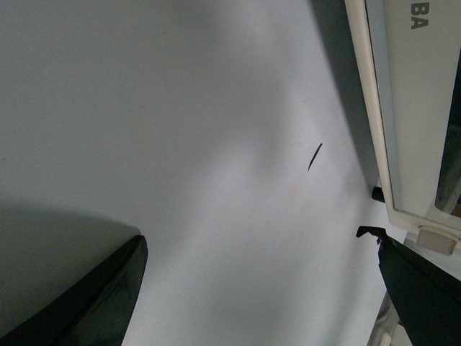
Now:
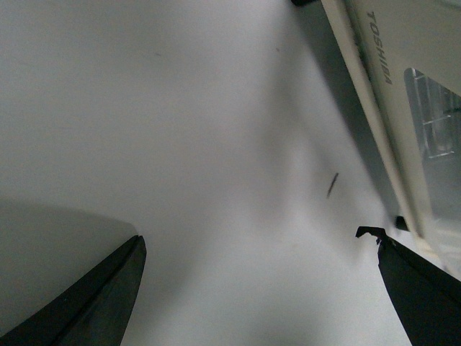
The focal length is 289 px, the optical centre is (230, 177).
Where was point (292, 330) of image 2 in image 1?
[258, 302]
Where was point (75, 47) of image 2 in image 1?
out of view
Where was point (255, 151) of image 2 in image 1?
[233, 119]
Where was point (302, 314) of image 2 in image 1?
[271, 286]
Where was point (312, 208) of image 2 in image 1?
[291, 181]
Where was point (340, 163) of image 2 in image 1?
[326, 134]
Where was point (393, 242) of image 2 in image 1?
on the gripper
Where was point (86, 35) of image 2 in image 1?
out of view
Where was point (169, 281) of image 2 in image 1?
hidden
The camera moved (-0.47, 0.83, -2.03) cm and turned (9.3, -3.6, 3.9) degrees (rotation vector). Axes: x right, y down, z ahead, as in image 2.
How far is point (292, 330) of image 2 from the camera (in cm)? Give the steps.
Same point in image 1: (258, 302)
Lens distortion: small
Corrected for the turn = (258, 302) rotated by (-9.3, 3.6, -3.9) degrees = (291, 361)
Parallax in y = 361 - 330 = 31 px
Pixels from centre = 361 - 177 = 184 px
Depth = (focal length * move down - pixels from centre * move ahead) / parallax = (289 * 0.83 - 184 * (-2.03)) / 31 = (239.87 - (-373.52)) / 31 = 613.39 / 31 = 19.8 cm
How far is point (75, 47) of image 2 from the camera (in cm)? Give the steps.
Same point in image 1: out of view, so can't triangulate
Depth: about 8.3 cm
